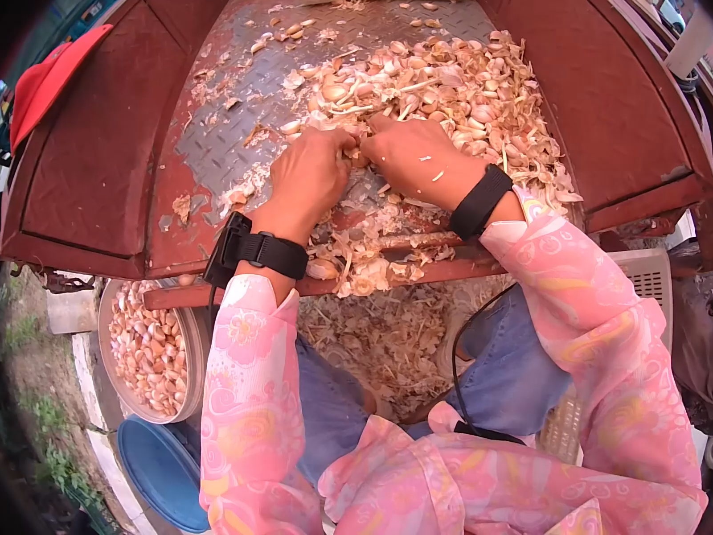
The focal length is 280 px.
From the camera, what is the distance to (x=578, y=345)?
174 mm

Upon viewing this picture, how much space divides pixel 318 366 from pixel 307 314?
12.99 inches

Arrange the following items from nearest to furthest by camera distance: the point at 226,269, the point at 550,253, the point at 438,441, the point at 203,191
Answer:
the point at 550,253, the point at 226,269, the point at 438,441, the point at 203,191

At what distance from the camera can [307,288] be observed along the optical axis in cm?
30.3

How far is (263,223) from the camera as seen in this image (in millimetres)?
210

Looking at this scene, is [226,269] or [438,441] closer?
[226,269]

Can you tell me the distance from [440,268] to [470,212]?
4.64 inches

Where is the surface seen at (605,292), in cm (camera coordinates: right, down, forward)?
(19.4, 1.9, 14.9)

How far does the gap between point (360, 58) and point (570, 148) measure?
0.34m

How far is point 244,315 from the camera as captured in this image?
0.19 metres

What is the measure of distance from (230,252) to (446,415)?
342 millimetres

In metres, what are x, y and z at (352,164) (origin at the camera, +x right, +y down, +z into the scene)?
(-0.006, -0.118, 0.303)

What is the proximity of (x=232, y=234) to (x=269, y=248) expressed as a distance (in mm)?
52

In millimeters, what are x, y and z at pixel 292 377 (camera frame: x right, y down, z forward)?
(-59, 99, 232)

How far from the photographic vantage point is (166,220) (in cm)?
31.4

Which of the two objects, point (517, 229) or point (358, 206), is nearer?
point (517, 229)

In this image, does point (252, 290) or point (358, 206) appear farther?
point (358, 206)

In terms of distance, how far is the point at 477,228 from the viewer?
203 mm

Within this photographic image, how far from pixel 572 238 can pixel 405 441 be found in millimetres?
318

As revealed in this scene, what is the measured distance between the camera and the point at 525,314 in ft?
0.86

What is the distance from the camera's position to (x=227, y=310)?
0.19 metres

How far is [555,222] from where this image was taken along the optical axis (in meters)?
0.17

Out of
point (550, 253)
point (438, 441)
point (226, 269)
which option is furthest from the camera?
point (438, 441)
